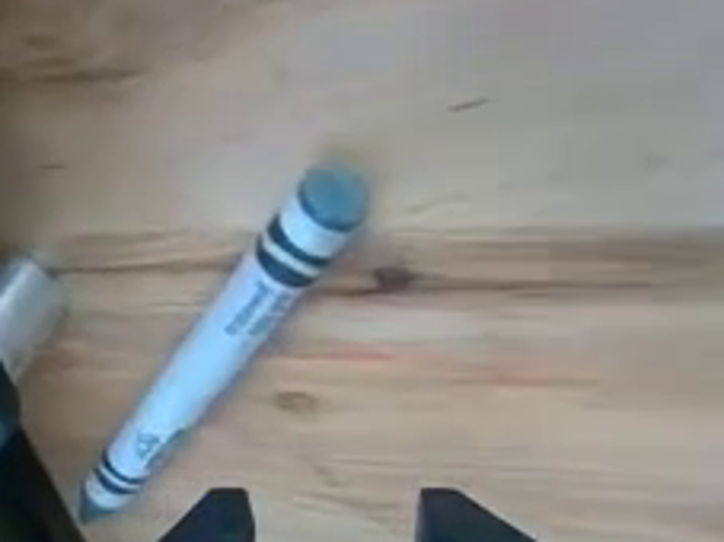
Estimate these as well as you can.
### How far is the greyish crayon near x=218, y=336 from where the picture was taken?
I'd estimate 135 millimetres.

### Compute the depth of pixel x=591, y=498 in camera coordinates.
Pixel x=591, y=498 sits about 143 millimetres away.

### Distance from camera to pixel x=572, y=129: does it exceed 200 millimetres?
No

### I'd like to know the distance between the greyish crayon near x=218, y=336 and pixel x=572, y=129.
roughly 53 millimetres

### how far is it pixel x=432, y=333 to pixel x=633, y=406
26 millimetres or so.

